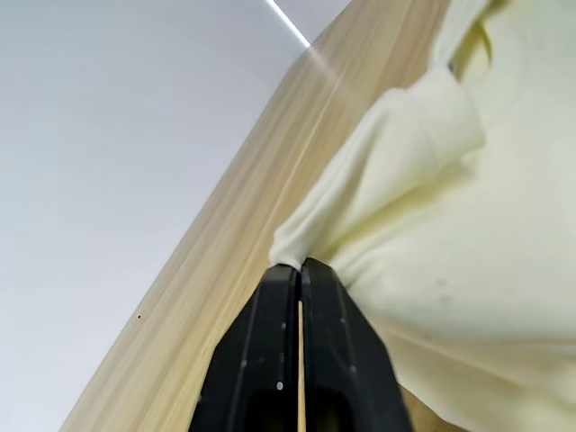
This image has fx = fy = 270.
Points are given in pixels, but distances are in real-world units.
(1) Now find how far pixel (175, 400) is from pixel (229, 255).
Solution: 18.0 centimeters
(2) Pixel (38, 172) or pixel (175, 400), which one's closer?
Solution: Pixel (175, 400)
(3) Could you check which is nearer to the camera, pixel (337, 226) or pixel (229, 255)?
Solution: Pixel (337, 226)
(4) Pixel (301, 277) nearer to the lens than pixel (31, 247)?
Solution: Yes
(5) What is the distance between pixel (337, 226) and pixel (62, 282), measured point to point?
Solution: 68.4 centimeters
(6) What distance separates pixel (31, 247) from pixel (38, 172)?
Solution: 14.9 centimeters
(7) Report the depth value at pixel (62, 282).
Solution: 56.1 centimeters
